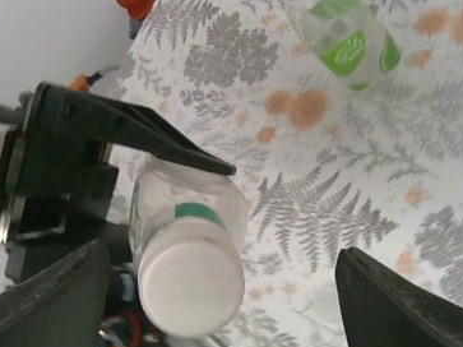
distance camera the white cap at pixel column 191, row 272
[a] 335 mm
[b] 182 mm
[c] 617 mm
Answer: b
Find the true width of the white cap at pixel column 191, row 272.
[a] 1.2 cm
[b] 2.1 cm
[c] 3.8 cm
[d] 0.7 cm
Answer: c
